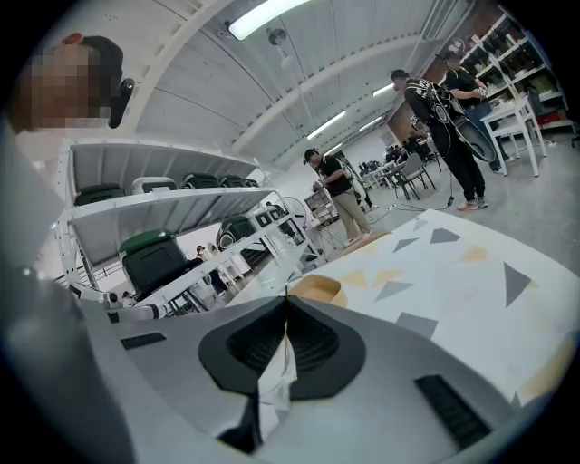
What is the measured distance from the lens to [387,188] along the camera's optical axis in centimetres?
383.8

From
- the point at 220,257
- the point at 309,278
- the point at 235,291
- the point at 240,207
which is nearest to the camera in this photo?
the point at 309,278

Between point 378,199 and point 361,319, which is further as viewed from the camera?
point 378,199

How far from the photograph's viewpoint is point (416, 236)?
28.5 cm

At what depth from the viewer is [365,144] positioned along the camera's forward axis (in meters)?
4.233

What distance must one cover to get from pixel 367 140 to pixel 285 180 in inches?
137.35

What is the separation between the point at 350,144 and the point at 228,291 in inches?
249.61

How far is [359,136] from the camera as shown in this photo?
13.895 feet

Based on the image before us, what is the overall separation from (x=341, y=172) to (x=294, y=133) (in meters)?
2.445

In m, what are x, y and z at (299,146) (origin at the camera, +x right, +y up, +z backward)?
(0.264, 2.597, -4.001)

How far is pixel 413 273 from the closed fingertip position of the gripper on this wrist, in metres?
0.275

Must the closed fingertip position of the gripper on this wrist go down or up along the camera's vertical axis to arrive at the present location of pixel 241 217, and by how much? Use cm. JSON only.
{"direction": "up", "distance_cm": 13.6}

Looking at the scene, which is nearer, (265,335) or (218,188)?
(265,335)

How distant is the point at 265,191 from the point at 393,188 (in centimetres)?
377.7

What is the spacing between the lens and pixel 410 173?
1875 mm

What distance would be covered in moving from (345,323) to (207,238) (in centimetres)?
468.4

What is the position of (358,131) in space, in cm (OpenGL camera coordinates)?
(243.4, 345.7, -405.5)

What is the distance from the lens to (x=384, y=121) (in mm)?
3761

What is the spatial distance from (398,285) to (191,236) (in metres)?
4.672

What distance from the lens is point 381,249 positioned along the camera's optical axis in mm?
352

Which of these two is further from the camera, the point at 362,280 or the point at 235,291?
the point at 235,291

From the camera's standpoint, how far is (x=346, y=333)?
2.57 inches

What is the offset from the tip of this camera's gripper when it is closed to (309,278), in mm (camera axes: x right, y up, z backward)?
(61, -102, -284)

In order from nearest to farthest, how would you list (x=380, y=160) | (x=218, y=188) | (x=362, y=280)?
1. (x=362, y=280)
2. (x=218, y=188)
3. (x=380, y=160)

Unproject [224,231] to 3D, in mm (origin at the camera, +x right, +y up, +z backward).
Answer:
(-547, -37, -1045)

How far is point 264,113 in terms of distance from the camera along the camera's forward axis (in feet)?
6.775

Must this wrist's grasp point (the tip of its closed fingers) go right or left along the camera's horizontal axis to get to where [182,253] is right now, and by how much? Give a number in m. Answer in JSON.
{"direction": "left", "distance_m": 0.517}
